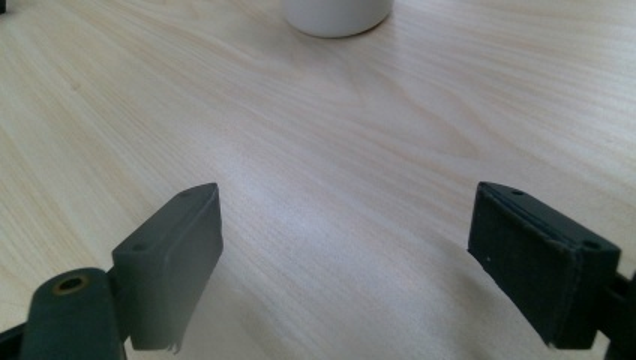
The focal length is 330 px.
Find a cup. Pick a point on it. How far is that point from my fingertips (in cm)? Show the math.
Where the fingertips would meet: at (343, 204), depth ≈ 11.2 cm
Cup: at (336, 15), depth ≈ 17.7 cm
Forward = object depth − fingertip depth = 17.7 − 11.2 = 6.5 cm
Right of the fingertips ≈ 0.2 cm
Down from the fingertips ≈ -9.8 cm
Straight-line distance = √(forward² + right² + down²) = √(6.5² + 0.2² + (-9.8)²) = 11.8 cm
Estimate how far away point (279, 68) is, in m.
0.182
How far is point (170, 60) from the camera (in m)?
0.199
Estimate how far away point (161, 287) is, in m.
0.065
